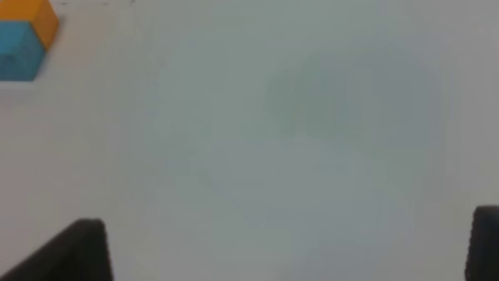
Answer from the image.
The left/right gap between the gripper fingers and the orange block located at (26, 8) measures 19.6 cm left.
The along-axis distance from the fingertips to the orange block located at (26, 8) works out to 31.3 cm.
